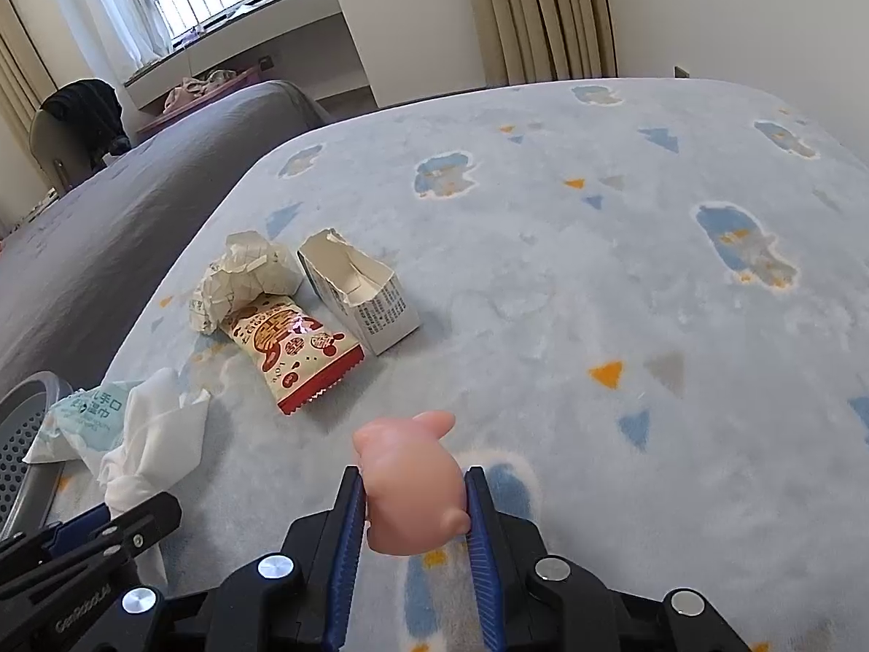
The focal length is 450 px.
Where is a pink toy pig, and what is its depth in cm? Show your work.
Location: (410, 489)
Opposite edges: (366, 491), (463, 477)
Size in the image = sqrt((463 - 366)**2 + (491 - 477)**2) = 98 px
Actual size ~ 2.4 cm
Depth = focal length * actual size / size in the image = 450 * 2.4 / 98 = 11.0 cm
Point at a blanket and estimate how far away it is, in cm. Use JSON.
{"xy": [628, 291], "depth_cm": 21.1}
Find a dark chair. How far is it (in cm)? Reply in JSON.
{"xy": [78, 117], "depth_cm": 131.6}
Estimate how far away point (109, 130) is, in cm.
145.2
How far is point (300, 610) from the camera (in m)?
0.069
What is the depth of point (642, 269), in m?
0.217
